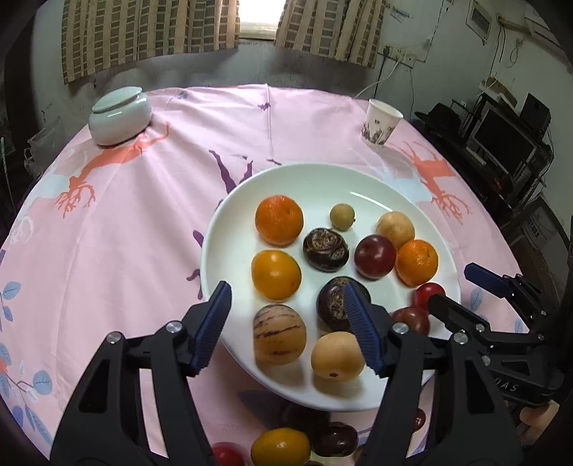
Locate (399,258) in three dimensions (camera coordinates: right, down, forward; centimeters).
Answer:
(11.1, 3.0, 19.5)

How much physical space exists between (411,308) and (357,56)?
997mm

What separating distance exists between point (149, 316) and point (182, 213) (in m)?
0.113

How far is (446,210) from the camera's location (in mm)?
296

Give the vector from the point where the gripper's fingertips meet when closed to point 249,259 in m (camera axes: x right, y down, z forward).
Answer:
(-0.032, -0.007, 0.061)

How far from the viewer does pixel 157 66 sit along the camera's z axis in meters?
0.678

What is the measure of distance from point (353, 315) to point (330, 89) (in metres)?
1.136

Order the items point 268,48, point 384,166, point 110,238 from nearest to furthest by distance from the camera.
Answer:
point 110,238
point 384,166
point 268,48

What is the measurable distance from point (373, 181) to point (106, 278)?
0.322m

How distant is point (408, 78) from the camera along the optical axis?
885 millimetres

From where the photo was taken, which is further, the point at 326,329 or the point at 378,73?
the point at 378,73

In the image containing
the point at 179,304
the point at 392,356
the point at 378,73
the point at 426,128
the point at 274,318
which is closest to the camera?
the point at 392,356

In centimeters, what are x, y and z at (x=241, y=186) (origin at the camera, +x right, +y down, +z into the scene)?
(-4.4, -4.0, 20.9)

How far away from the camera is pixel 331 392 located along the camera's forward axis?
11.7cm

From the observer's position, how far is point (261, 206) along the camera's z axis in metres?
0.192

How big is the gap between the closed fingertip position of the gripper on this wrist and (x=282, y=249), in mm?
76

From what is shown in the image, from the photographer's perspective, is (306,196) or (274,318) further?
(306,196)

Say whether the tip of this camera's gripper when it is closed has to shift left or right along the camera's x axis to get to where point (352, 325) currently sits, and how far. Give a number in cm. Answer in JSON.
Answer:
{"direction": "right", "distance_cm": 3.4}

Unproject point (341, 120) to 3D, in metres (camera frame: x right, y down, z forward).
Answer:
(0.121, -0.238, 0.436)

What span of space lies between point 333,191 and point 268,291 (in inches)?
6.00

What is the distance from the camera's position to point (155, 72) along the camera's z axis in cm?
69.6

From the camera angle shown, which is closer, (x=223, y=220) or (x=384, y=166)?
(x=223, y=220)

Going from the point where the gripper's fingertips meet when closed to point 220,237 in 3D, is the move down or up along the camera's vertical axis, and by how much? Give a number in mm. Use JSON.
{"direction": "up", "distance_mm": 26}

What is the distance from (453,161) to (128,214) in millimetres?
1232

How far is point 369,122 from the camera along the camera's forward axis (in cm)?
36.1

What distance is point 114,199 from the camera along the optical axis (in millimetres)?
216

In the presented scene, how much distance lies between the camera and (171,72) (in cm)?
72.8
